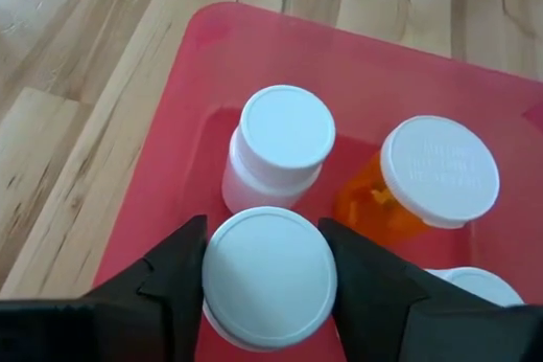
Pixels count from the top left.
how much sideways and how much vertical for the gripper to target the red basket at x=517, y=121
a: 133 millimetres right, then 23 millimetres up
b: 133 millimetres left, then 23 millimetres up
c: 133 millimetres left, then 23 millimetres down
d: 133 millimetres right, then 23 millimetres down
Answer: a
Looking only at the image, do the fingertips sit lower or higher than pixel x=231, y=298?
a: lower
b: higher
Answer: b
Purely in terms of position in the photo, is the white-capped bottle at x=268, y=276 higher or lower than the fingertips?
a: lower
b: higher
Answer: a
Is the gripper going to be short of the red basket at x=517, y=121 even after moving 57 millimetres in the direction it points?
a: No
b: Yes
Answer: b
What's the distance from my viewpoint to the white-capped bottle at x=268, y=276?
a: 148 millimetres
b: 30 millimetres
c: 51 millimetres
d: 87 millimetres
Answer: d
